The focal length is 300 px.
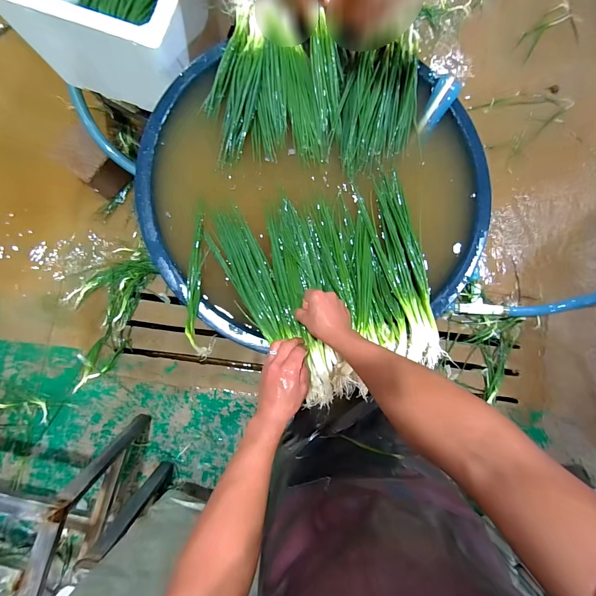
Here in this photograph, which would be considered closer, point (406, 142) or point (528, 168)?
point (406, 142)

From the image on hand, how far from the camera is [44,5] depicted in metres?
0.706

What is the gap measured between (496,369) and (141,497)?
1465mm

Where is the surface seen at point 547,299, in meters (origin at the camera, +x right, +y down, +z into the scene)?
(1.137, 0.003, 1.349)

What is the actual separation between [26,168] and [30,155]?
7.4 centimetres

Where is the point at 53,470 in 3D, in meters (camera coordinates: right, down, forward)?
(-0.998, 0.700, 1.241)

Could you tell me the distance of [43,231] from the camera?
1.302 metres

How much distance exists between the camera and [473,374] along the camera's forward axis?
130.6 centimetres

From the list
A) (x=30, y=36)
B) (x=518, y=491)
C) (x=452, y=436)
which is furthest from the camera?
(x=30, y=36)

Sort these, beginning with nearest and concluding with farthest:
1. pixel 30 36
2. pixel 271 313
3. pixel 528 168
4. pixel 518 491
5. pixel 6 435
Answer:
pixel 518 491
pixel 271 313
pixel 30 36
pixel 6 435
pixel 528 168

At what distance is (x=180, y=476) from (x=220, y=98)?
53.45 inches

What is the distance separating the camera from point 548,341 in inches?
51.79

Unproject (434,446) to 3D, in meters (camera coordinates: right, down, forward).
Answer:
(0.146, 0.158, 0.323)

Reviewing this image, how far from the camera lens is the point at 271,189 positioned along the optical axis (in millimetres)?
655

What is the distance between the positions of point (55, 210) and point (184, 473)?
4.159 feet

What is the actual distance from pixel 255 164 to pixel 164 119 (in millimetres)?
227

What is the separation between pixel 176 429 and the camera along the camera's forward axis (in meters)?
1.264

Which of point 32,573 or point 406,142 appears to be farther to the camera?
point 32,573

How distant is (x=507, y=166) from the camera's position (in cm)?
138.4

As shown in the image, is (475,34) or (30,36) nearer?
(30,36)

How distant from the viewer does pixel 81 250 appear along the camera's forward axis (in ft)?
4.252

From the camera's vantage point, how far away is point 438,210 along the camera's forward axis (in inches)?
25.94

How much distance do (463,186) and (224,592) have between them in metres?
0.796
